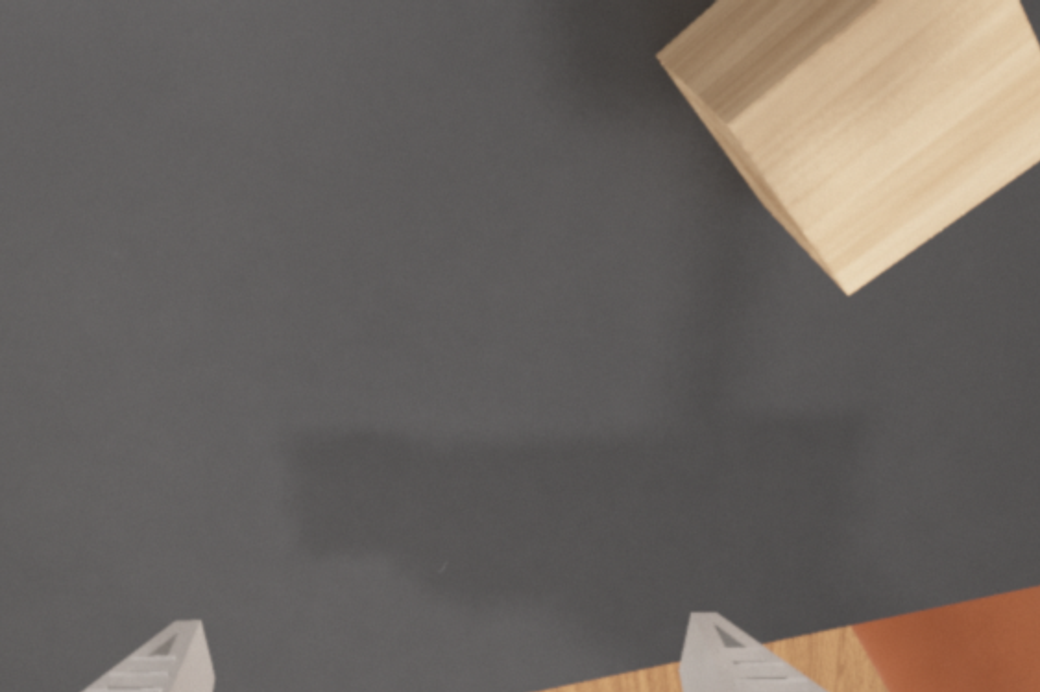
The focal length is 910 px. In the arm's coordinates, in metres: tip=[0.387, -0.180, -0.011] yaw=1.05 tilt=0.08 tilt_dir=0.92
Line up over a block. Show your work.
Block: at (870, 115)
Going straight down, the gripper lands at: (414, 367)
Error right in the picture ≈ 0.069 m
Error up in the picture ≈ 0.066 m
Picture right, in the arm's axes = (cos(yaw), sin(yaw)) = (cos(1.05), sin(1.05)) = (0.498, 0.867)
Picture up, in the arm's axes = (-sin(yaw), cos(yaw)) = (-0.867, 0.498)
Move = error right × picture right + error up × picture up = 0.069 × (0.498, 0.867) + 0.066 × (-0.867, 0.498) = (-0.023, 0.093) m
Target = tip + move = (0.387, -0.180) + (-0.023, 0.093) = (0.364, -0.087) m
Length of the move = √((-0.023)² + 0.093²) = 0.096 m
Lined up before the move (within 0.02 m)? 0.096 ≥ 0.02, so no
